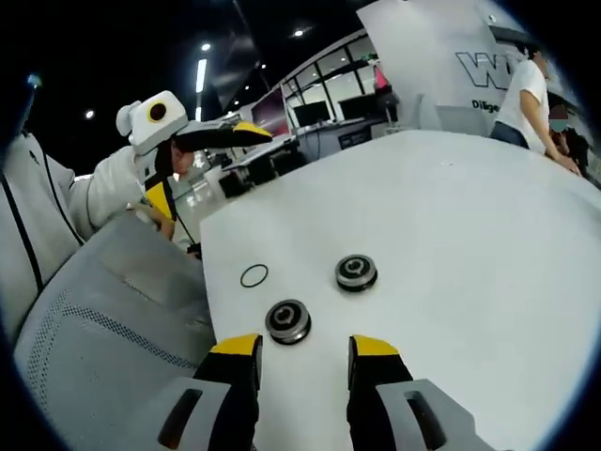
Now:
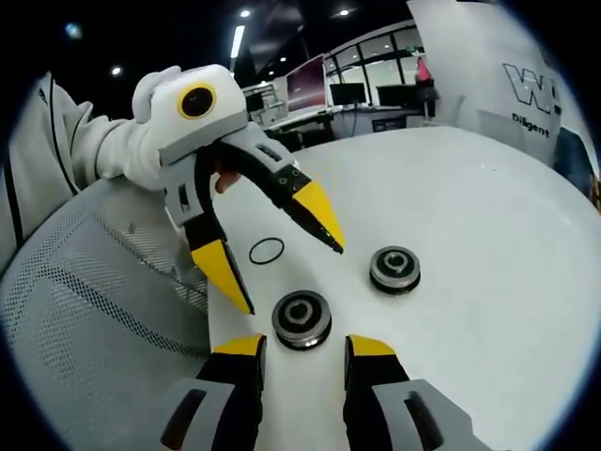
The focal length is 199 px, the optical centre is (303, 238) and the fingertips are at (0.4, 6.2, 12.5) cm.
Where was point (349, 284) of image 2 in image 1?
[322, 289]
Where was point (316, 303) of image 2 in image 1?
[297, 306]
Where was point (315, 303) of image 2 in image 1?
[296, 307]
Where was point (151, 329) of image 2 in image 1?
[166, 351]
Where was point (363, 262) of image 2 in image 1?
[331, 271]
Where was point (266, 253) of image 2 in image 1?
[254, 277]
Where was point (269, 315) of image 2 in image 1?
[262, 321]
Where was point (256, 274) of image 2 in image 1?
[248, 295]
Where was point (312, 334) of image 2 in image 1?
[296, 329]
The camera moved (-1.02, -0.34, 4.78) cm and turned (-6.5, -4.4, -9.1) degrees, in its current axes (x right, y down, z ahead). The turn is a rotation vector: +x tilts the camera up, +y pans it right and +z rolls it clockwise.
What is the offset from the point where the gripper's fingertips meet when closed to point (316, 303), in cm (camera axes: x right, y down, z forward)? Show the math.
Same point in image 1: (297, 306)
Lens distortion: small
With the camera's turn undone = (297, 306) rotated by (6.5, 4.4, 9.1) degrees = (304, 281)
Shift in y = 281 - 303 = -22 px
Pixels from centre = 281 - 238 = 43 px
Depth = (focal length · move down - pixels from centre · move ahead) / shift = (199 · (-0.34) - 43 · 4.78) / (-22) = (-67.66 - 205.54) / (-22) = -273.2 / (-22) = 12.4 cm
Right of the camera = (x - centre x) · depth / focal length = (316 - 303) · 12.4 / 199 = 0.8 cm
Down from the camera = (y - centre y) · depth / focal length = (303 - 238) · 12.4 / 199 = 4.1 cm
From the fingertips = (right, down, depth) - fingertips = (0.8, 4.1, 12.4) - (0.4, 6.2, 12.5) = (0.4, -2.1, -0.1) cm
Would closing now pinch that exact spot? no
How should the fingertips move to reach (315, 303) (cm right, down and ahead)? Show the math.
Same point in image 1: (296, 307)
Lens distortion: small
With the camera's turn undone = (296, 307) rotated by (6.5, 4.4, 9.1) degrees = (303, 282)
Shift in y = 282 - 303 = -21 px
Pixels from centre = 282 - 238 = 44 px
Depth = (focal length · move down - pixels from centre · move ahead) / shift = (199 · (-0.34) - 44 · 4.78) / (-21) = (-67.66 - 210.32) / (-21) = -277.98 / (-21) = 13.2 cm
Right of the camera = (x - centre x) · depth / focal length = (315 - 303) · 13.2 / 199 = 0.8 cm
Down from the camera = (y - centre y) · depth / focal length = (303 - 238) · 13.2 / 199 = 4.3 cm
From the fingertips = (right, down, depth) - fingertips = (0.8, 4.3, 13.2) - (0.4, 6.2, 12.5) = (0.4, -1.9, 0.7) cm
Would closing now pinch that exact spot? maybe
